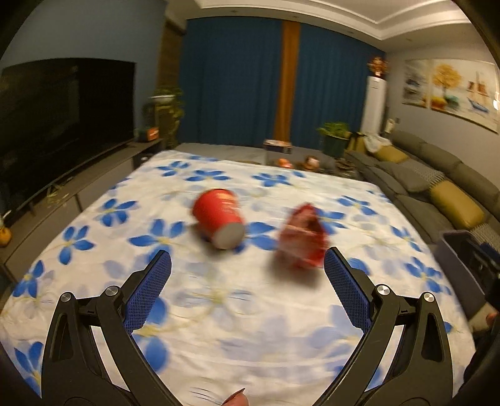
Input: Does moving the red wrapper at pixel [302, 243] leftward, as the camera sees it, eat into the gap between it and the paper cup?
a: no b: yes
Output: b
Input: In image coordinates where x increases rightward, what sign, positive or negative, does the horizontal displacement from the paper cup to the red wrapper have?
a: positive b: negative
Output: a
